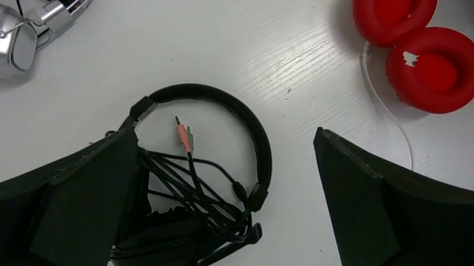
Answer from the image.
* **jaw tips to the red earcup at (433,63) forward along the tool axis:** 134 mm.
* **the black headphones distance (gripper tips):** 177 mm.
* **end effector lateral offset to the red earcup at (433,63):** Right by 196 mm.
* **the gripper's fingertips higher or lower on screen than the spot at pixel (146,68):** Lower.
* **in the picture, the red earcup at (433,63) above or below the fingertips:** Above.
